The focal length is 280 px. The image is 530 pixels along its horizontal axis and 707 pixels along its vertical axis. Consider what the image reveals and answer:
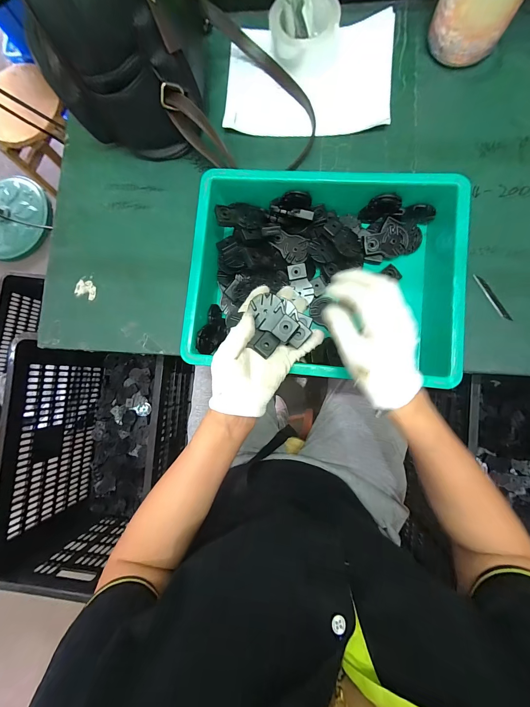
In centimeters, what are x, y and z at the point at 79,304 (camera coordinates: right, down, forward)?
(-30.1, -8.0, 46.1)

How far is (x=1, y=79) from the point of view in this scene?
2.667 feet

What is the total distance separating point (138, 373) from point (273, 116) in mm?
725

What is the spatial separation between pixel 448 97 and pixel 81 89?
53.1 cm

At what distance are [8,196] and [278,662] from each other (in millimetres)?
1729

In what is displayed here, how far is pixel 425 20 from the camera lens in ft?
1.463

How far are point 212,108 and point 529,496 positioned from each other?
43.17 inches

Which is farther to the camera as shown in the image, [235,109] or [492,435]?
[492,435]

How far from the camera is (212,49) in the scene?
46.6 centimetres

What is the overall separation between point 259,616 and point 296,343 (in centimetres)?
23.9

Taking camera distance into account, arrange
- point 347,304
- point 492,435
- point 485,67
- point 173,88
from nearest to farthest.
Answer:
point 347,304 < point 173,88 < point 485,67 < point 492,435

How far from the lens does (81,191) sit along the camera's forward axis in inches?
18.61

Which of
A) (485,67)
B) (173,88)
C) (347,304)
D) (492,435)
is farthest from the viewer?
(492,435)

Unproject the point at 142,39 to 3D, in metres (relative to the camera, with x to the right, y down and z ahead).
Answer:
(-0.144, -0.367, 0.332)

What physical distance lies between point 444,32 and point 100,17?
0.457 m

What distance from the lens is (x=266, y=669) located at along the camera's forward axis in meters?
0.176

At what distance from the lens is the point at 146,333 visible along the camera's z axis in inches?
17.99

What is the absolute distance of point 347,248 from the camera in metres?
0.407

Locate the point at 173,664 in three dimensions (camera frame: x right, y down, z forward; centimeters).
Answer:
(-5.8, 19.8, 18.1)

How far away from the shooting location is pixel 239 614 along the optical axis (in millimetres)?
203

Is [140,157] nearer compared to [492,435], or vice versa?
[140,157]

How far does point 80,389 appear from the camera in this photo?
820 mm

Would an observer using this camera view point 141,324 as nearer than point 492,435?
Yes
